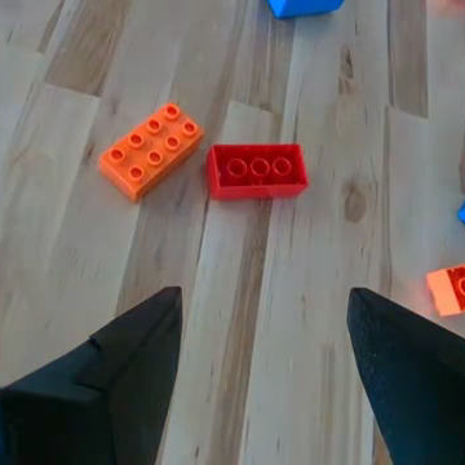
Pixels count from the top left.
0.6 inches: is the red block near (255, 172) wider than that? (yes/no)
yes
longest dimension the red block near (255, 172)
[inches] Just the number.
2.7
Tell me the distance from the viewpoint to the red block near (255, 172). [inches] Just the number.
10.9
